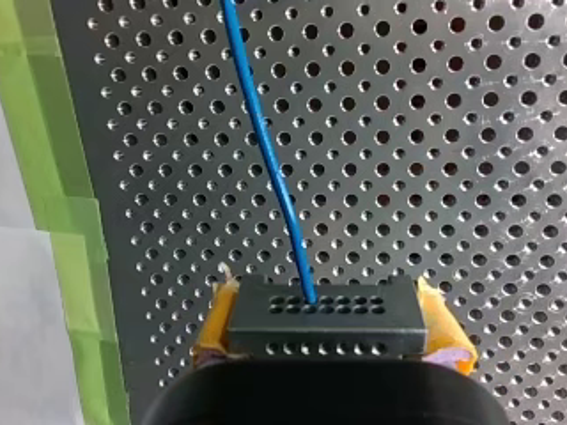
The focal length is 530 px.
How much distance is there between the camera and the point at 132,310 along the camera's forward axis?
400 mm

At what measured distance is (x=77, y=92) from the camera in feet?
1.14

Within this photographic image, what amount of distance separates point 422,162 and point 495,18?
0.282 feet

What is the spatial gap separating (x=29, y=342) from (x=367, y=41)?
346mm

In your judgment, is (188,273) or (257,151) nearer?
(257,151)

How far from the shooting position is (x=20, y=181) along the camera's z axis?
1.242ft

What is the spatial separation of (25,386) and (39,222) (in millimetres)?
161

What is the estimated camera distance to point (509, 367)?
356 mm

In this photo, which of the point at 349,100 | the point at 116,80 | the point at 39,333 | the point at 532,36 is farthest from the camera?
the point at 39,333

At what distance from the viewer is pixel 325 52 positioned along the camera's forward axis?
0.31 m

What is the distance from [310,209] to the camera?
0.34m

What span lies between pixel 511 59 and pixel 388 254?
13.5cm

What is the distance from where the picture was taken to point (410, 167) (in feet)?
1.05

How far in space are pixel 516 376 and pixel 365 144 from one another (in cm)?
19.6

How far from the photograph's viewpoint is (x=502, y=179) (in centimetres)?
31.0

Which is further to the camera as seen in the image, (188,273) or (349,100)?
(188,273)

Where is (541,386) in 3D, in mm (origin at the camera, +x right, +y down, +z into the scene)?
(177, 120, 354)

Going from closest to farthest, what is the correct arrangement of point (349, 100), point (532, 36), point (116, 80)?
point (532, 36), point (349, 100), point (116, 80)

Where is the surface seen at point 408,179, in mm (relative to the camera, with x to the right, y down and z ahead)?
(76, -20, 322)

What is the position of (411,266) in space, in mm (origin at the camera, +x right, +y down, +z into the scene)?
(84, 35, 342)

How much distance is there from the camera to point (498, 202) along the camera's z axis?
315 millimetres

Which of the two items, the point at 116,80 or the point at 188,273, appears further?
the point at 188,273

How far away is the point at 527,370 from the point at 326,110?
0.728ft
